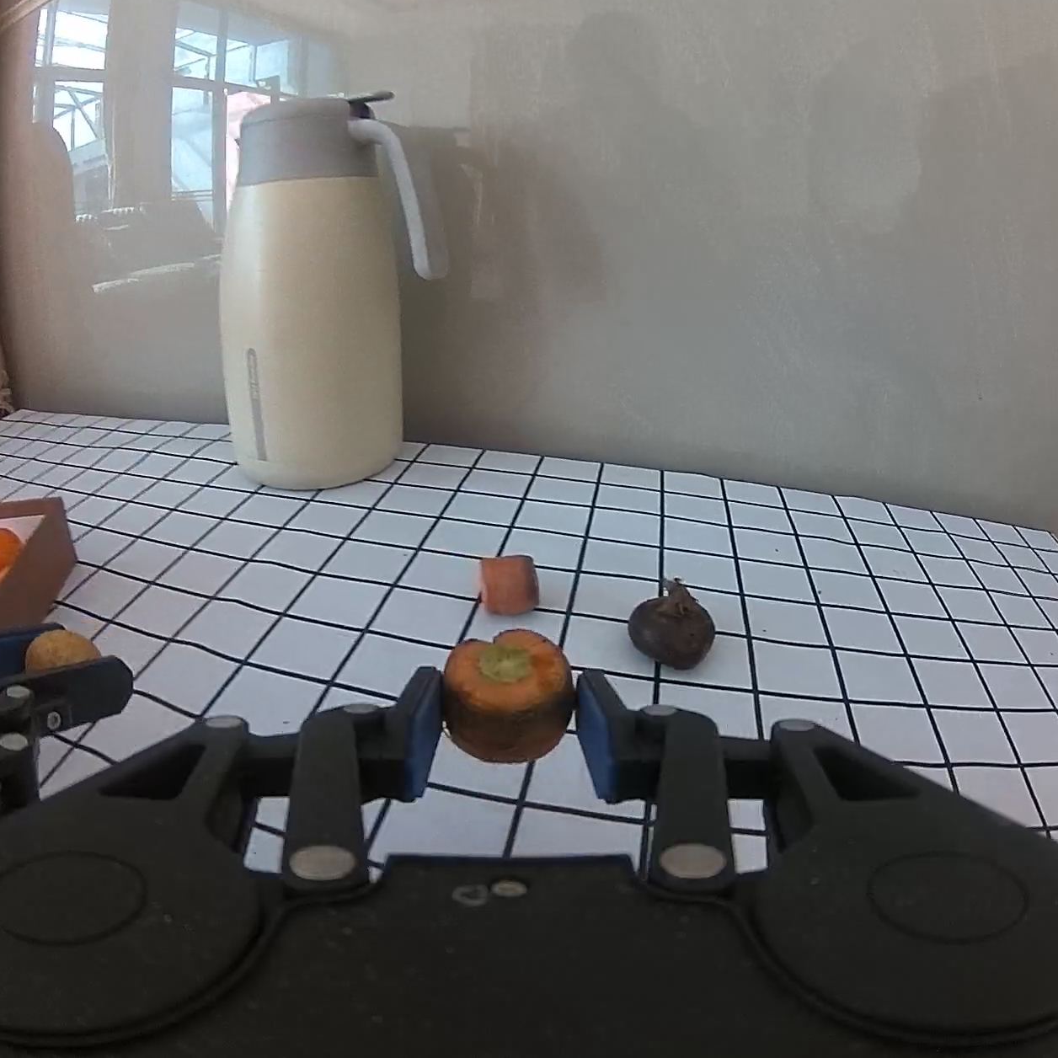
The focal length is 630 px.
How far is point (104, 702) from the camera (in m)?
0.154
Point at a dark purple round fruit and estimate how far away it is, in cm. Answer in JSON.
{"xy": [673, 630], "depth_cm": 27.7}
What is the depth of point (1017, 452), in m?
0.417
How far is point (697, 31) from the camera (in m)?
0.338
